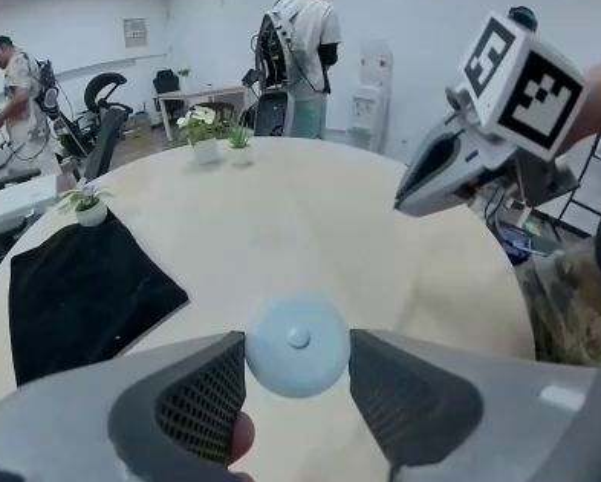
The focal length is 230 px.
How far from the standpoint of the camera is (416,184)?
0.699 ft

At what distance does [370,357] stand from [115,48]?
18.001 ft

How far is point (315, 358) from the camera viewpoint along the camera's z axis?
4.50 inches

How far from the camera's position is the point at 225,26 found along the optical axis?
8.358ft

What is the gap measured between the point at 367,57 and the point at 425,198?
2491 mm

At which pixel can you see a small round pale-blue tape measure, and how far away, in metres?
[298, 345], 0.117 metres

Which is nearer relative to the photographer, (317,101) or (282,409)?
(282,409)

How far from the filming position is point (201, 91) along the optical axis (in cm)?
258.5

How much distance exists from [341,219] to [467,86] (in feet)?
0.903

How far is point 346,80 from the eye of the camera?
2.195 metres

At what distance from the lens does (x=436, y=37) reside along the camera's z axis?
1.512m

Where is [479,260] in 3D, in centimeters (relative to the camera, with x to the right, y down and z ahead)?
(27.4, 3.6, 30.6)

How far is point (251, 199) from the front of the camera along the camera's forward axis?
0.439m

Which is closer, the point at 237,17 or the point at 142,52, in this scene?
the point at 237,17

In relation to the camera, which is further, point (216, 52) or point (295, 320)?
point (216, 52)

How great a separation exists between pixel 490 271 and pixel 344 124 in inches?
101.90

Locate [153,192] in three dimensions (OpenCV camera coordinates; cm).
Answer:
(-33.5, -10.7, 46.6)

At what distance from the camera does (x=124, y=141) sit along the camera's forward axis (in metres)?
3.401
